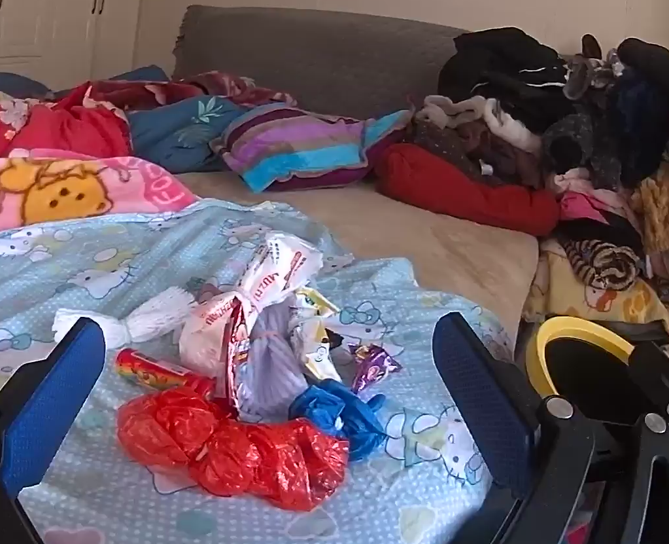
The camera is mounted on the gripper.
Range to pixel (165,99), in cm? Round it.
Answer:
approximately 125 centimeters
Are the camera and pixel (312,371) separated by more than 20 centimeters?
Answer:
yes
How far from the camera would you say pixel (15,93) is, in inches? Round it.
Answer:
approximately 41 inches
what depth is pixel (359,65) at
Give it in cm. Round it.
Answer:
approximately 161 centimeters
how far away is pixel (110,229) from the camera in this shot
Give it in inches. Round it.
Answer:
approximately 20 inches
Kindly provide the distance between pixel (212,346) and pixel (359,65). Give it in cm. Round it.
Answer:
approximately 163 centimeters
